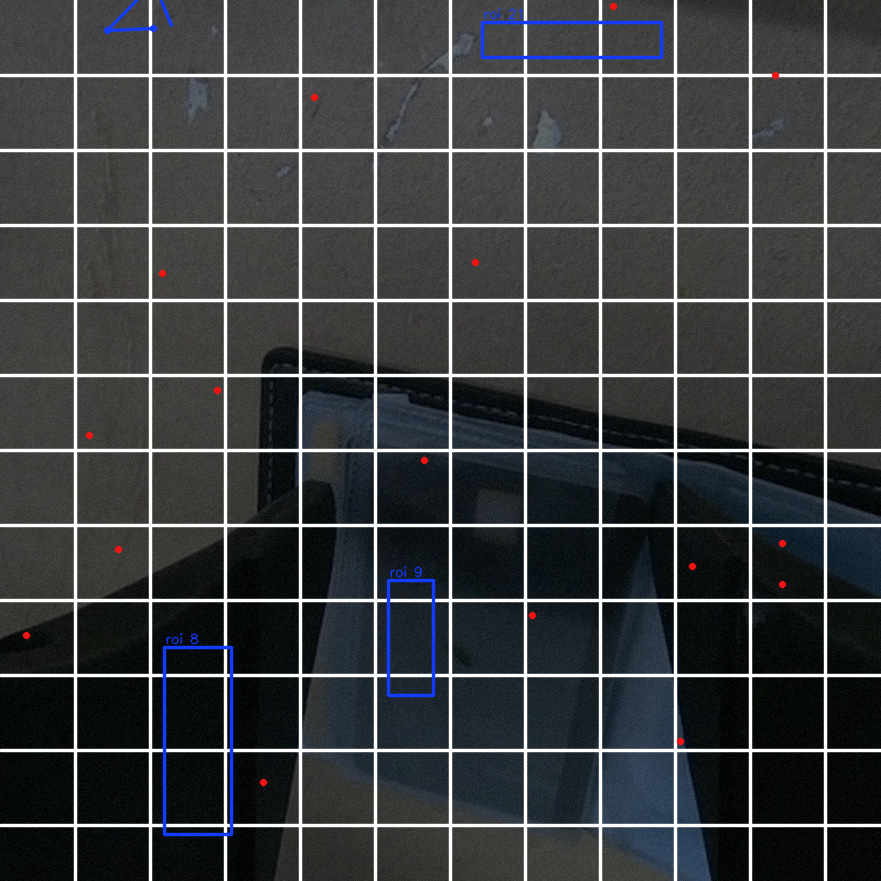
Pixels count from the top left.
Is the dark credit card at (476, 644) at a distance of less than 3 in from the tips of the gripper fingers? yes
